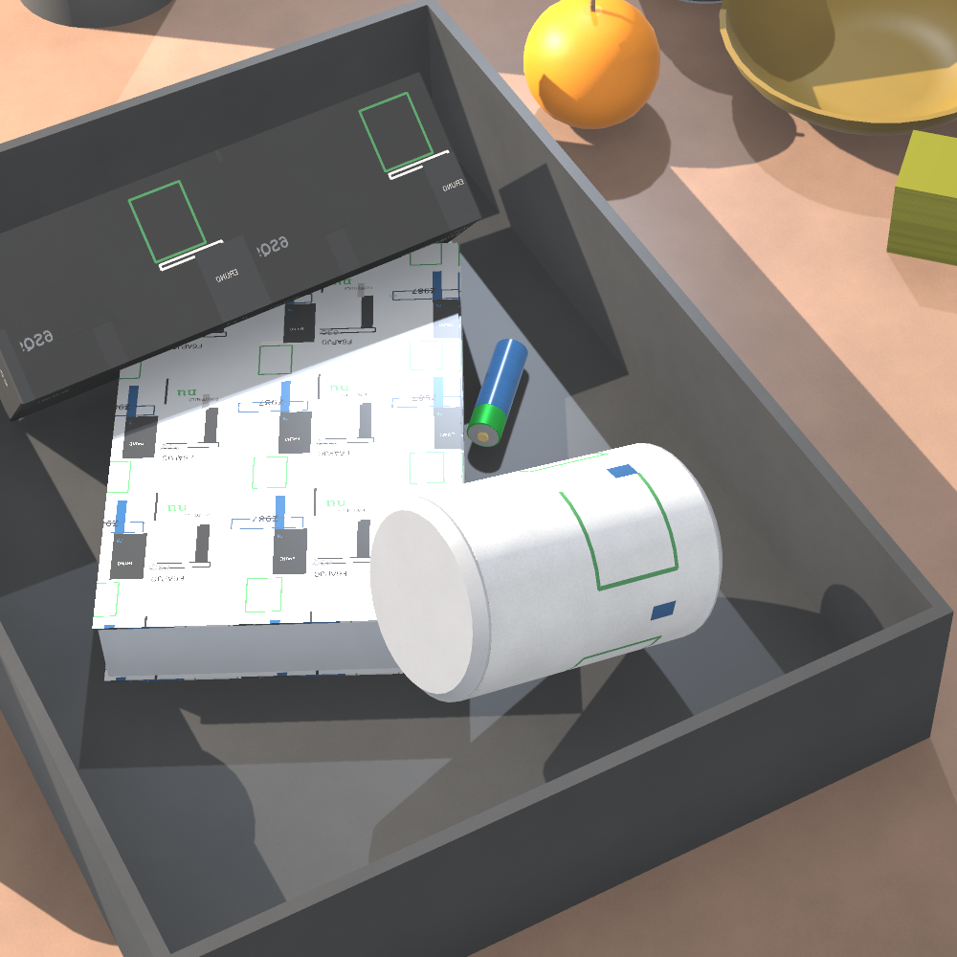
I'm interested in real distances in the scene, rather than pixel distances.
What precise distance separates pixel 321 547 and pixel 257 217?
0.147m

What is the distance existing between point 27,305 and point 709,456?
0.278m

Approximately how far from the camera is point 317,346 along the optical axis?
101.8 cm

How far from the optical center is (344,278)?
1.033 meters

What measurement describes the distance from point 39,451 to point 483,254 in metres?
0.216

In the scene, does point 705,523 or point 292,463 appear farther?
point 292,463

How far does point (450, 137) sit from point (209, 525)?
0.270 metres

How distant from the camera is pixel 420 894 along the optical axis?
0.825 m

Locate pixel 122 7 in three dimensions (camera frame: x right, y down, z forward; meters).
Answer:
(-0.174, -0.229, 1.212)

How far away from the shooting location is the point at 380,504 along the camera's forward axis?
3.150 feet

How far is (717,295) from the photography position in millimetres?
1084

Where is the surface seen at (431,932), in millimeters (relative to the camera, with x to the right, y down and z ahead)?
(-16, 154, 845)

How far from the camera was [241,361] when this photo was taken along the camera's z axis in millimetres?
1013

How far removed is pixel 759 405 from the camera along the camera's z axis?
0.941m

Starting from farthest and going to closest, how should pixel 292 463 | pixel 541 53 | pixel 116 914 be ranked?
pixel 541 53 > pixel 292 463 > pixel 116 914

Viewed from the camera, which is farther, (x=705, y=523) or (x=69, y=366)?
(x=69, y=366)

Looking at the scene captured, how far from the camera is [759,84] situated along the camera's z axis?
112.6 cm
